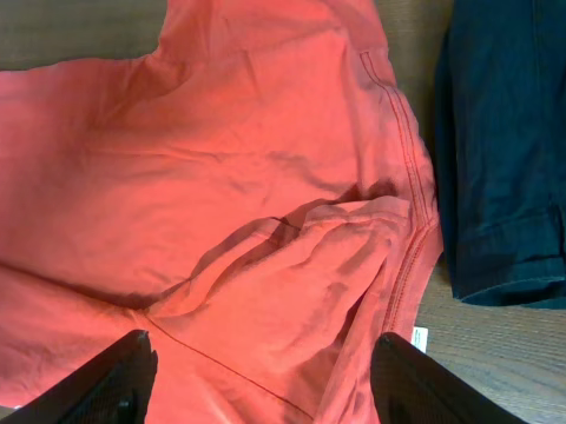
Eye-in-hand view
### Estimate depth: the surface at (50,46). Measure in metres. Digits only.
0.388

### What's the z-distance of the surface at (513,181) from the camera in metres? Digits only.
0.233

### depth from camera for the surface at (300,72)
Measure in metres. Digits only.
0.331

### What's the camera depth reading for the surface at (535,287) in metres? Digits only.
0.261

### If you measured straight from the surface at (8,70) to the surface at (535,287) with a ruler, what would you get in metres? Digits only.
0.525

